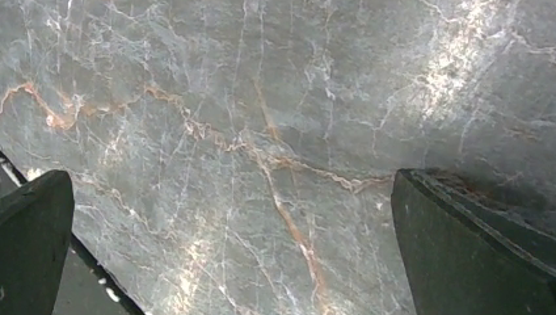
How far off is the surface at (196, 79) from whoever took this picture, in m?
0.202 m
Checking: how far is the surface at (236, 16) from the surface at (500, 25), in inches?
3.3 in
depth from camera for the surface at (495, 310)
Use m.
0.096 m
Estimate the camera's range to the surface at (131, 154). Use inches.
9.2 in
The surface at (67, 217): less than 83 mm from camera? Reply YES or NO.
NO
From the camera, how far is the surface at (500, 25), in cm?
13.5 cm
